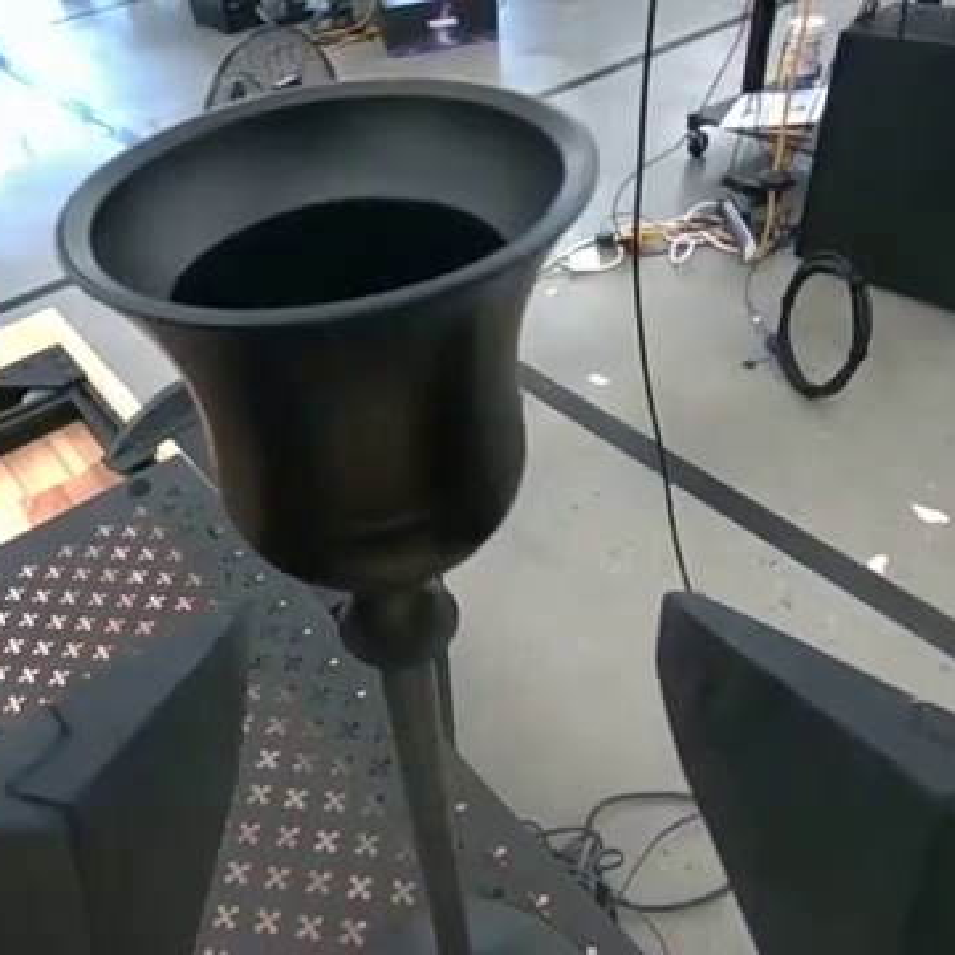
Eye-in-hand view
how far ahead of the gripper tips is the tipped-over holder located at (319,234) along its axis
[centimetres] 1.5 centimetres
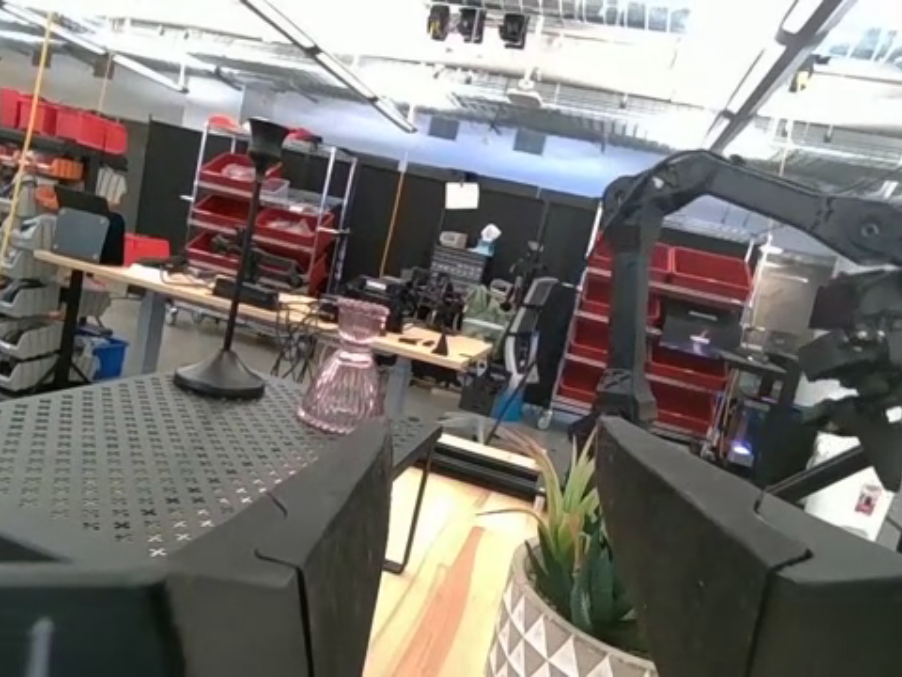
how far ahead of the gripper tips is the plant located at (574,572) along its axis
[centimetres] 13.6 centimetres
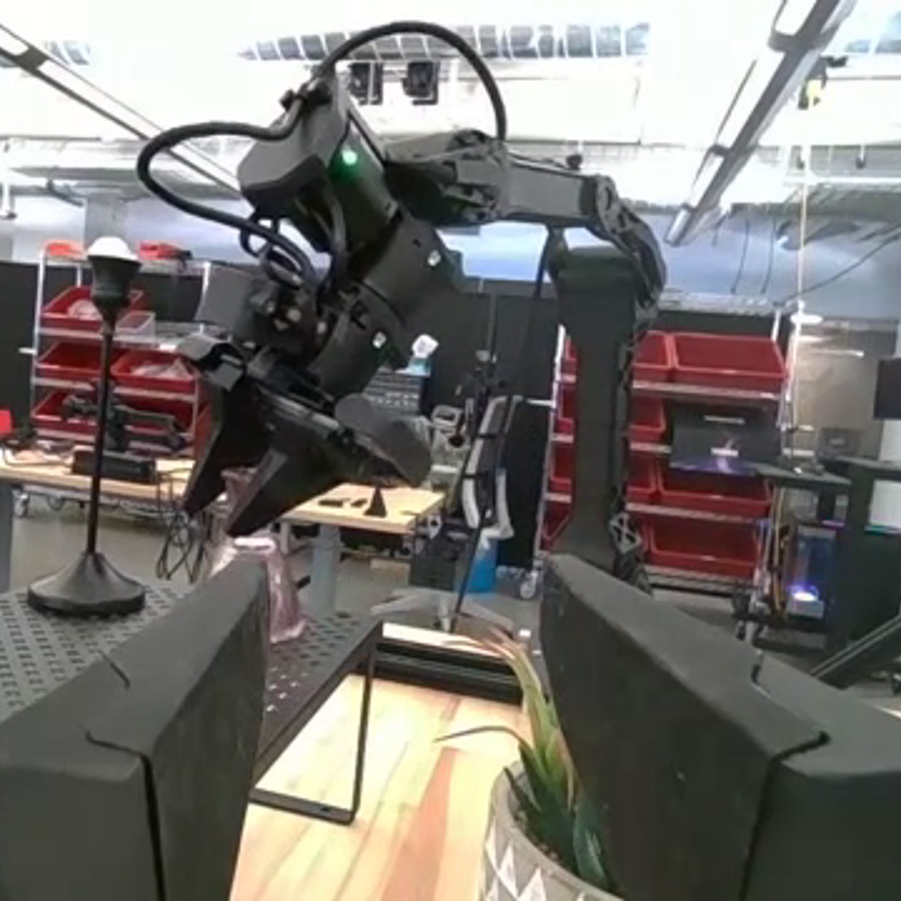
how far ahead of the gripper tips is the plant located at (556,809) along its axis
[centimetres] 13.3 centimetres
